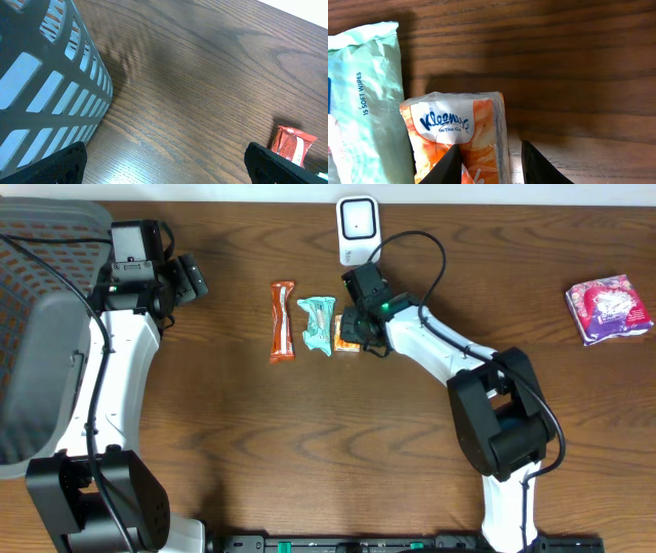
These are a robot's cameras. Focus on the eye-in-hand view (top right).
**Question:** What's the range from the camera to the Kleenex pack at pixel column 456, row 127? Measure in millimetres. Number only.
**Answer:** 85

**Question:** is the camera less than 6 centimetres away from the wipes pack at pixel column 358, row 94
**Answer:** No.

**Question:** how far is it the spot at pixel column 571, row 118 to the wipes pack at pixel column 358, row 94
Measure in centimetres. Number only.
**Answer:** 11.3

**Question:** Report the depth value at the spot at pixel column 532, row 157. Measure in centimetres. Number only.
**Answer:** 7.5

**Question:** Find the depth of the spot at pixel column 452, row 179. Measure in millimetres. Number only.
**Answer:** 72

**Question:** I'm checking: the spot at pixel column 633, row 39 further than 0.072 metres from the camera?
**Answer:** Yes.

